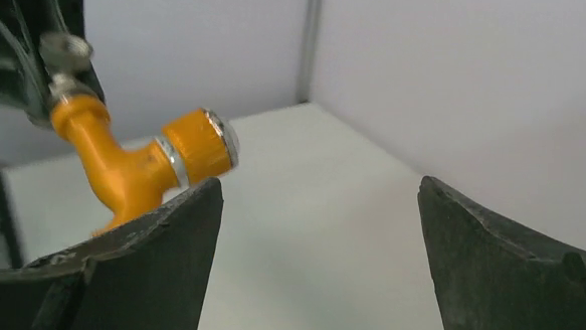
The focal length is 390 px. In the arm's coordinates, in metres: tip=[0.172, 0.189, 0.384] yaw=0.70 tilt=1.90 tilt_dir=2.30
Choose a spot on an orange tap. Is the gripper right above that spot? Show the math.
Orange tap: pixel (195, 149)
Going straight down, the gripper lands: below the image
Error right in the image ≈ -0.062 m
Error up in the image ≈ 0.051 m
Image right, in the arm's axes = (cos(yaw), sin(yaw)) = (cos(0.70), sin(0.70)) = (0.765, 0.644)
Image up, in the arm's axes = (-sin(yaw), cos(yaw)) = (-0.644, 0.765)
Move = error right × image right + error up × image up = -0.062 × (0.765, 0.644) + 0.051 × (-0.644, 0.765) = (-0.080, -0.001) m
Target = tip + move = (0.172, 0.189) + (-0.080, -0.001) = (0.092, 0.188) m
Length of the move = √((-0.080)² + (-0.001)²) = 0.080 m
Lined up (within 0.02 m)? 0.080 ≥ 0.02, so no
